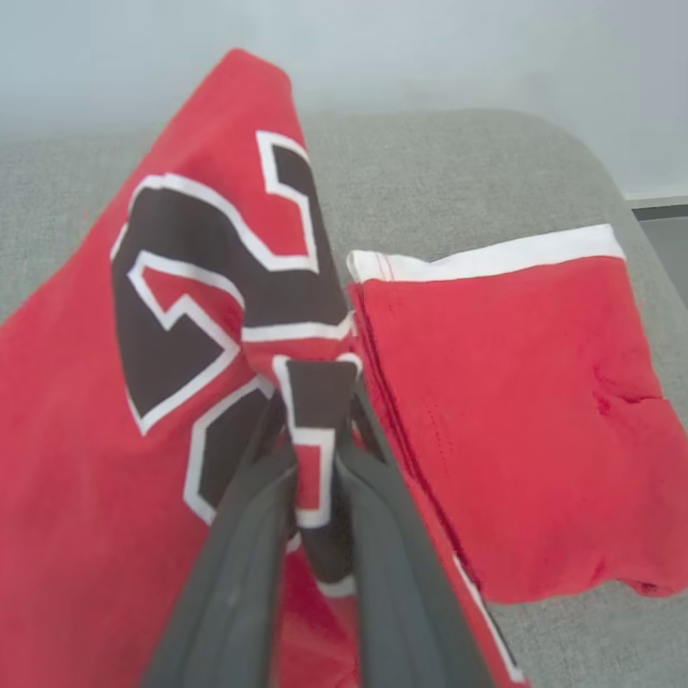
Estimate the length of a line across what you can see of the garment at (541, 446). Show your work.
Real size ≈ 14.9 cm
Edge pixels: (469, 251), (593, 586)
Size in pixels = sqrt((593 - 469)^2 + (586 - 251)^2) = 357 px
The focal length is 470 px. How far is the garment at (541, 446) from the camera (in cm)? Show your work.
Depth = focal length * real size / size in pixels = 470 * 14.9 / 357 = 19.6 cm
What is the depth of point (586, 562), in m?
0.165
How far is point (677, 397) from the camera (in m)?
0.243
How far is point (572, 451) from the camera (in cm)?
19.1
